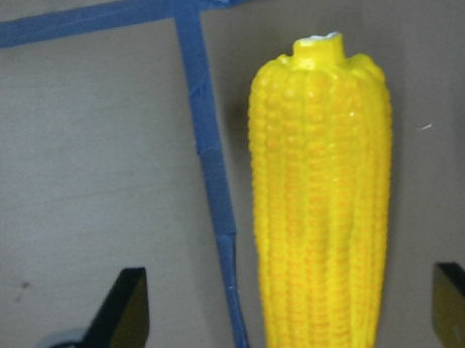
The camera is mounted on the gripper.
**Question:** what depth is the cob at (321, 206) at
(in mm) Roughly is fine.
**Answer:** 157 mm or so.

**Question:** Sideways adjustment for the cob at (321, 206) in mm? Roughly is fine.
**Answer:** It's 11 mm to the right.

